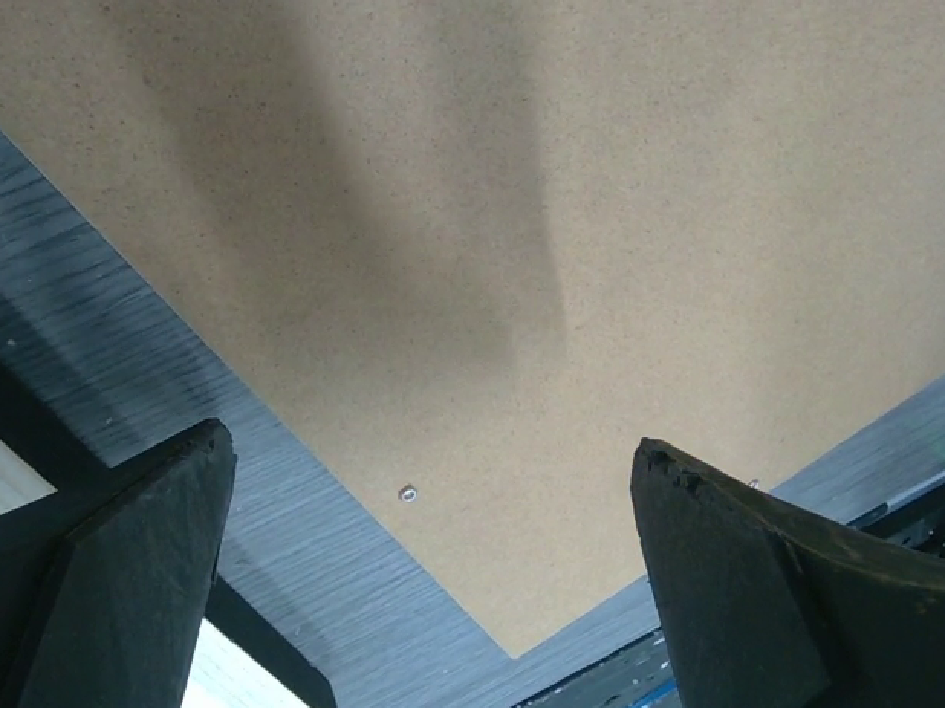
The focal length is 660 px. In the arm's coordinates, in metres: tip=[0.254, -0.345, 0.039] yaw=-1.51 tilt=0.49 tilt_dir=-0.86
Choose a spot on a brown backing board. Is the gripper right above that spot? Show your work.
Brown backing board: at (540, 230)
Where the gripper would land: (397, 392)
Error right in the picture ≈ 0.036 m
Error up in the picture ≈ 0.039 m
Picture right, in the arm's axes = (cos(yaw), sin(yaw)) = (cos(-1.51), sin(-1.51)) = (0.061, -0.998)
Picture up, in the arm's axes = (-sin(yaw), cos(yaw)) = (0.998, 0.061)
Move = error right * picture right + error up * picture up = 0.036 * (0.061, -0.998) + 0.039 * (0.998, 0.061) = (0.041, -0.034) m
Target = tip + move = (0.254, -0.345) + (0.041, -0.034) = (0.295, -0.379) m
Length of the move = sqrt(0.041^2 + (-0.034)^2) = 0.053 m
Lined up (within 0.02 m)? 0.053 >= 0.02, so no
